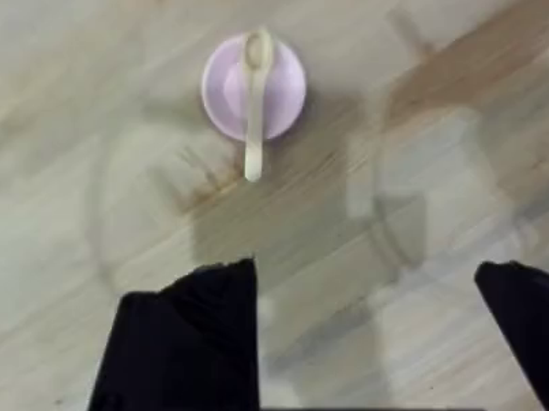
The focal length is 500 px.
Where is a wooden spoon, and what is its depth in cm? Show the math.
Pixel: (256, 63)
Edges: (258, 30), (258, 178)
Size in pixels = 178 - 30 = 148 px
Physical size ≈ 11.0 cm
Distance = focal length × physical size / size in pixels = 500 × 11.0 / 148 = 37.2 cm
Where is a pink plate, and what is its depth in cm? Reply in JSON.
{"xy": [224, 80], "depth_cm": 38.0}
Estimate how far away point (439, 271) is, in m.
0.415
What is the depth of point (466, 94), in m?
0.394
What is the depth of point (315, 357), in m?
0.424
